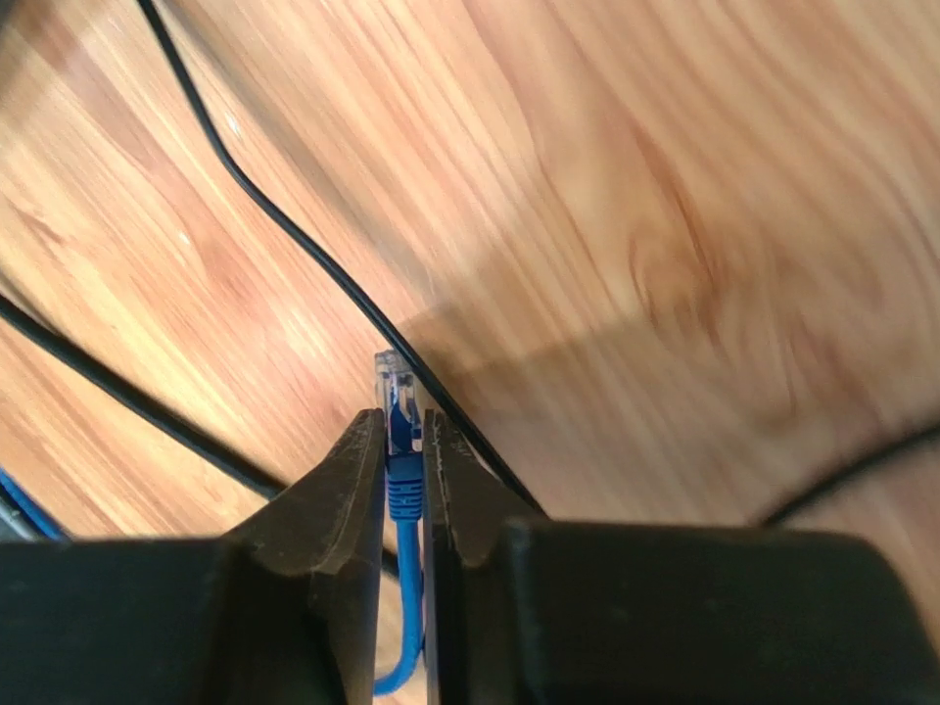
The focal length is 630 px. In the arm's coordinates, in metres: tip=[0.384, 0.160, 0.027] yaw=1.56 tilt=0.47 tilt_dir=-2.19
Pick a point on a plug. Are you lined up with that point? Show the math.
Plug: pixel (397, 399)
Where the gripper would land: (415, 397)
Error right in the image ≈ 0.001 m
Error up in the image ≈ 0.009 m
Image right, in the arm's axes = (cos(yaw), sin(yaw)) = (cos(1.56), sin(1.56)) = (0.011, 1.000)
Image up, in the arm's axes = (-sin(yaw), cos(yaw)) = (-1.000, 0.011)
Move = error right · image right + error up · image up = 0.001 · (0.011, 1.000) + 0.009 · (-1.000, 0.011) = (-0.009, 0.001) m
Target = tip + move = (0.384, 0.160) + (-0.009, 0.001) = (0.375, 0.161) m
Length of the move = √((-0.009)² + 0.001²) = 0.009 m
Lined up (within 0.02 m)? 0.009 < 0.02, so yes
